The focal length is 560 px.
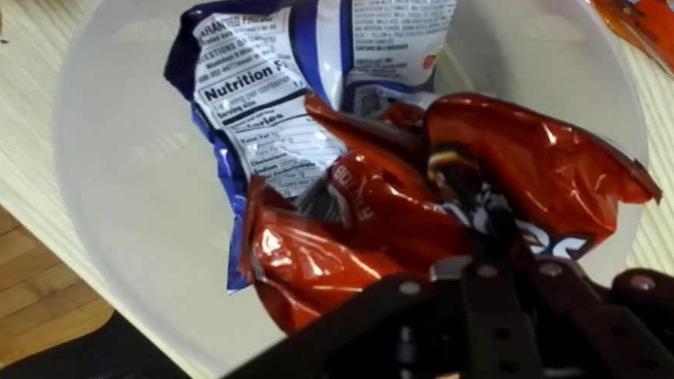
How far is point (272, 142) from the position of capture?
185 mm

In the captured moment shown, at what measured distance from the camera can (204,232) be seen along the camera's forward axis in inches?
10.61

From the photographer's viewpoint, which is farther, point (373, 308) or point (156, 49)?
point (156, 49)

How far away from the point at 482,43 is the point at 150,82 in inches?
5.53

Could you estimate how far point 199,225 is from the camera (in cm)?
26.8

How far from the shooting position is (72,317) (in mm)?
1411

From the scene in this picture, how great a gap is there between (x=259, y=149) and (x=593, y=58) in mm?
112

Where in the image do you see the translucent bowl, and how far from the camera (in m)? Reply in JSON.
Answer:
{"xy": [121, 118], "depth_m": 0.221}

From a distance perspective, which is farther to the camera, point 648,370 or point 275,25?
point 275,25

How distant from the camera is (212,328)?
258 mm

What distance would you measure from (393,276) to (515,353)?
4.1cm

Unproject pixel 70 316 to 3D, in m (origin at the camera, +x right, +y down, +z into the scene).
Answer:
(-0.639, 0.308, 1.410)

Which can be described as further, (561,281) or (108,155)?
(108,155)

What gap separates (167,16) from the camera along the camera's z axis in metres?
0.21

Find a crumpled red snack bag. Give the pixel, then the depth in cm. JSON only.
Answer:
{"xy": [408, 223], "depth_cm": 16.2}

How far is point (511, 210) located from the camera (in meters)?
0.15

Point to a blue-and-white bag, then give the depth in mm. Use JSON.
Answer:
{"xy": [259, 84], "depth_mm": 183}

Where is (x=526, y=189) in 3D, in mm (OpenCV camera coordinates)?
(52, 0, 150)

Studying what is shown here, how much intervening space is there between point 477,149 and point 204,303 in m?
0.16

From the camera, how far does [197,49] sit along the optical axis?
184 mm
